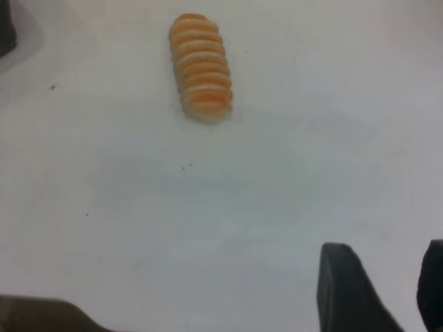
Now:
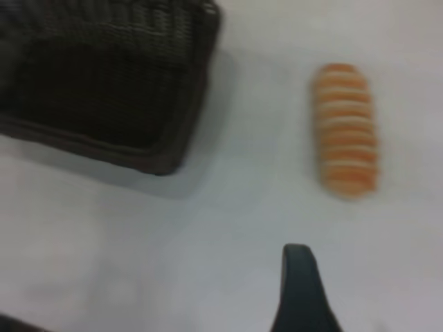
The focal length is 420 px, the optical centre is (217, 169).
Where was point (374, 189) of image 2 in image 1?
[230, 108]
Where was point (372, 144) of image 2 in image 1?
[226, 73]
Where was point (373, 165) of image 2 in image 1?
[228, 89]
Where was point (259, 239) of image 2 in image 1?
[139, 166]
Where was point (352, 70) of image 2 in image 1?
[202, 18]
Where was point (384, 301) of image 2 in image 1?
[249, 196]
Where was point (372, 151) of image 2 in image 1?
[226, 78]
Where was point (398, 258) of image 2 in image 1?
[256, 162]
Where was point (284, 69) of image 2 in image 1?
[146, 25]
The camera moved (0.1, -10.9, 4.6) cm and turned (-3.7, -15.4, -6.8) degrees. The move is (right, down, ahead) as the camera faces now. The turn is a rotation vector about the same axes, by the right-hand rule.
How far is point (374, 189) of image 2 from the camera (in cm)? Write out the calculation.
Match in image 1: (230, 108)
Lens distortion: small
Without the rotation = (230, 108) rotated by (3.7, 15.4, 6.8) degrees = (357, 85)
Shift in y = 85 - 189 = -104 px
Pixels from centre = 85 - 169 = -84 px
Depth = (focal length · move down - pixels from centre · move ahead) / shift = (420 · (-10.9) - (-84) · 4.6) / (-104) = (-4578 - (-386.4)) / (-104) = -4191.6 / (-104) = 40.3 cm
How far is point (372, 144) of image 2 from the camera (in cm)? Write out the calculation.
Match in image 1: (226, 73)
Lens distortion: small
Without the rotation = (226, 73) rotated by (3.7, 15.4, 6.8) degrees = (357, 47)
Shift in y = 47 - 144 = -97 px
Pixels from centre = 47 - 169 = -122 px
Depth = (focal length · move down - pixels from centre · move ahead) / shift = (420 · (-10.9) - (-122) · 4.6) / (-97) = (-4578 - (-561.2)) / (-97) = -4016.8 / (-97) = 41.4 cm
